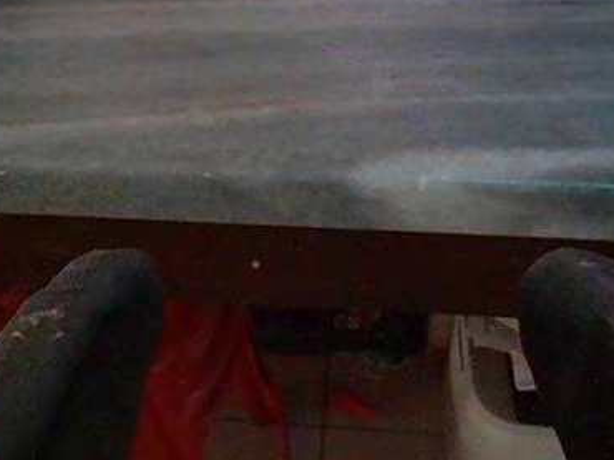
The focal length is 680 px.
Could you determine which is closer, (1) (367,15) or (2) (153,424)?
(1) (367,15)

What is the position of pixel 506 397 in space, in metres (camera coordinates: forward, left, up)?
(0.738, -0.220, -0.185)

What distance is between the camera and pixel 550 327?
0.310 ft

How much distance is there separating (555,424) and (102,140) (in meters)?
0.134

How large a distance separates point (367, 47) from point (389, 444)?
758mm

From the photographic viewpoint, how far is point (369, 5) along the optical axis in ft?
0.712

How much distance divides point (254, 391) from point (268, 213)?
745mm

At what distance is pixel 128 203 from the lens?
0.563 ft

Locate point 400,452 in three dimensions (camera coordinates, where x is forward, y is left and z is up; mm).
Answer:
(868, -122, -290)

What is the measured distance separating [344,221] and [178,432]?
33.9 cm

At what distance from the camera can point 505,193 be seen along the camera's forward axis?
0.163 meters

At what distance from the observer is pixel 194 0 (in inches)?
8.74

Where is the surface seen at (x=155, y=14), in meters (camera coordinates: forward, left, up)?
(0.218, 0.049, 0.069)

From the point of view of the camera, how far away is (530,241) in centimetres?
16.5

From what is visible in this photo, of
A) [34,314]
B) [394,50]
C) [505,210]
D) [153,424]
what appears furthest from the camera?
[153,424]

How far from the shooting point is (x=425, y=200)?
16.4 centimetres

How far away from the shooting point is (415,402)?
35.83 inches

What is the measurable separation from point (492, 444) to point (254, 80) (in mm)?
723

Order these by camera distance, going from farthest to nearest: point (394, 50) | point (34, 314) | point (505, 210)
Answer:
point (394, 50) > point (505, 210) > point (34, 314)

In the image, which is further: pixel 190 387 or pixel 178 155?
pixel 190 387

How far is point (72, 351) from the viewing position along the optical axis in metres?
0.070
